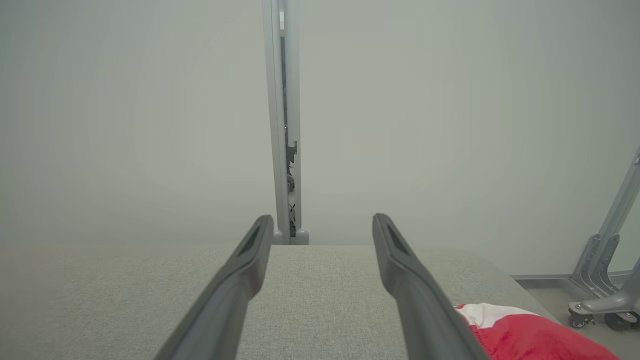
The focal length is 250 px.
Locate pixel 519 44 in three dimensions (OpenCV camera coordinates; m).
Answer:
(0.468, -0.368, 0.554)

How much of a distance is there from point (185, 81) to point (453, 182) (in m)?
0.74

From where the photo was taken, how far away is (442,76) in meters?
0.58

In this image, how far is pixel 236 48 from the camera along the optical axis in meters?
0.56

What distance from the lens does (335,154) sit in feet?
2.17

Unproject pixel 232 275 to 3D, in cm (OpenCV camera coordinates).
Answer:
(-2.6, 2.3, 7.4)

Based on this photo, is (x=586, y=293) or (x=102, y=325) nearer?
(x=102, y=325)

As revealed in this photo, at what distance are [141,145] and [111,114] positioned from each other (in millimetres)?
98

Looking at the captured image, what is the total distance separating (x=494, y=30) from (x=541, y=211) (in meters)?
0.52

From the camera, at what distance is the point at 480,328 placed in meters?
0.24

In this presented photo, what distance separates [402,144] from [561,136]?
427 millimetres

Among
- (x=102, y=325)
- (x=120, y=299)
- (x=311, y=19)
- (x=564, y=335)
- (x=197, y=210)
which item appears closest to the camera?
(x=564, y=335)

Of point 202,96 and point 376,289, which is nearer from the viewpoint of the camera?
point 376,289

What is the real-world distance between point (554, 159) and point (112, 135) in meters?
1.18

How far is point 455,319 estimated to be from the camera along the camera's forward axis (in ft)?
0.20

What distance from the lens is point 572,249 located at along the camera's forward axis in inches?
29.93

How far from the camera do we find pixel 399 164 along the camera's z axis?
66.7 centimetres

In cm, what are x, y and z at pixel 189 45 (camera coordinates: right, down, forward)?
(-29.8, -35.6, 55.4)

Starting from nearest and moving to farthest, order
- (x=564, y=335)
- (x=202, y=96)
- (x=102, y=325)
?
(x=564, y=335) → (x=102, y=325) → (x=202, y=96)

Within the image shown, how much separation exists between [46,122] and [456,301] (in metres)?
0.98

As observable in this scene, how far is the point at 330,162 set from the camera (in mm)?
669

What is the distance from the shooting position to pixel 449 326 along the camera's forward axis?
2.33 inches

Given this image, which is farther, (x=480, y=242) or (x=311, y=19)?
(x=480, y=242)
